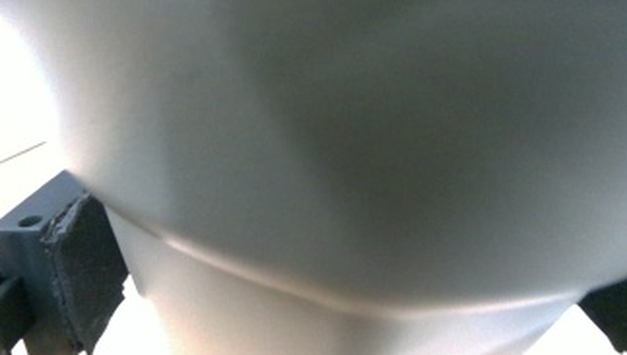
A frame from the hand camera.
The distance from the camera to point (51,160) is 23 centimeters.
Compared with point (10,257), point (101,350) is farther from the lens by 8 centimeters.
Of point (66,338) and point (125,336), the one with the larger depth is point (125,336).
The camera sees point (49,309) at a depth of 7 centimeters.
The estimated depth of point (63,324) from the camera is 7 centimeters.
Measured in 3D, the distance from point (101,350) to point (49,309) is 9 centimeters.
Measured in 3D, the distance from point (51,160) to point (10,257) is 19 centimeters.
